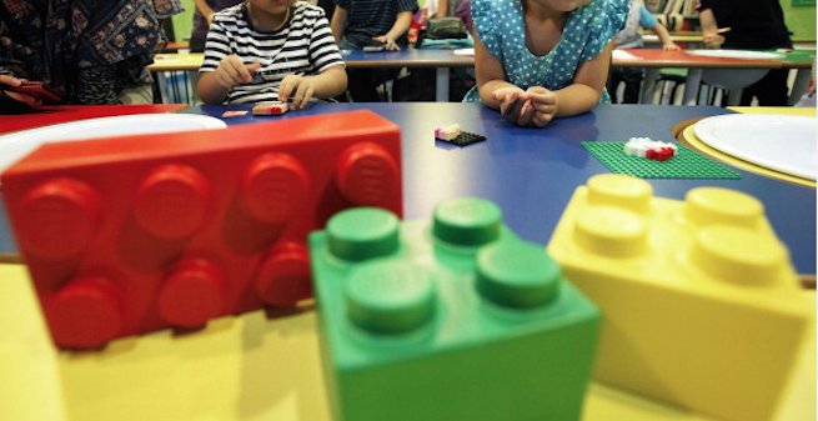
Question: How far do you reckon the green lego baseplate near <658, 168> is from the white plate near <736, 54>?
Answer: 189.9 centimetres or so.

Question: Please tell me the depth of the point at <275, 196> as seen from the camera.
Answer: Looks like 57.5 centimetres.

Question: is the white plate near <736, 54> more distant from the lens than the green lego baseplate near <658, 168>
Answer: Yes.

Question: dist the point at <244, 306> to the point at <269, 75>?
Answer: Estimated: 99.8 centimetres.

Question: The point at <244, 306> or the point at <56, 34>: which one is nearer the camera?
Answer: The point at <244, 306> sits closer.

